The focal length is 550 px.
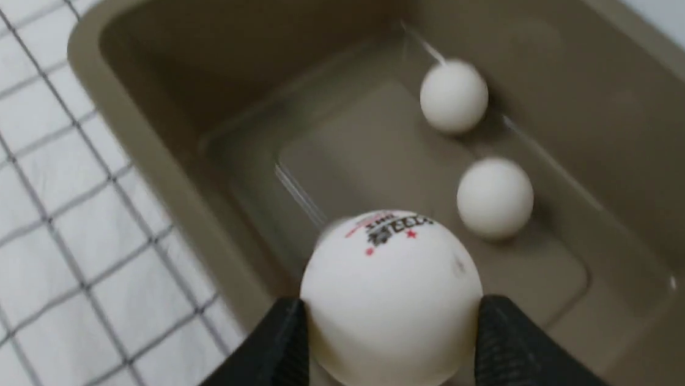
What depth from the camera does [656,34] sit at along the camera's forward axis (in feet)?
0.831

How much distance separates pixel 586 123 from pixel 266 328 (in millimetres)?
258

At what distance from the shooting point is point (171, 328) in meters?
0.285

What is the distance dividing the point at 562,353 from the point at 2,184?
1.088ft

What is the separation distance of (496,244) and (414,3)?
0.565ft

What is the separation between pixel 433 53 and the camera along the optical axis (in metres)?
0.360

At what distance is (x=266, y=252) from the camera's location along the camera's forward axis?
293 millimetres

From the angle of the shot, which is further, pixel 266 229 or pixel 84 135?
pixel 84 135

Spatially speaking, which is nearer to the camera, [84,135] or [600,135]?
[600,135]

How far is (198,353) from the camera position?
0.916ft

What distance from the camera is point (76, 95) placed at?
1.167 feet

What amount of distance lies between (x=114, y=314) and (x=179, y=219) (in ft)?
0.353

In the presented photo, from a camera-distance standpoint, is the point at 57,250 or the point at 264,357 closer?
the point at 264,357

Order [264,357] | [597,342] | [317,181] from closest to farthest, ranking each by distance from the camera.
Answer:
1. [264,357]
2. [597,342]
3. [317,181]

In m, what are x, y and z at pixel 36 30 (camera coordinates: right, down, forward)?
(-0.204, -0.108, 0.384)

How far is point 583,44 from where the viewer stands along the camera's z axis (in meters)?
0.281

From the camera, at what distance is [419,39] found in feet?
1.201

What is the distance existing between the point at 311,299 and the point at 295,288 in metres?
0.174

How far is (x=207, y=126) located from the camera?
329mm

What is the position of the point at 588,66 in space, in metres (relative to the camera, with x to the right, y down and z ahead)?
(0.128, -0.066, 0.284)

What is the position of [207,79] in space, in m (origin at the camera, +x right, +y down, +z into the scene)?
(-0.074, -0.062, 0.311)

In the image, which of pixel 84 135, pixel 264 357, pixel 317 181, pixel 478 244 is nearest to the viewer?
pixel 264 357

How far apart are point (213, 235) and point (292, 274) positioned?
86mm
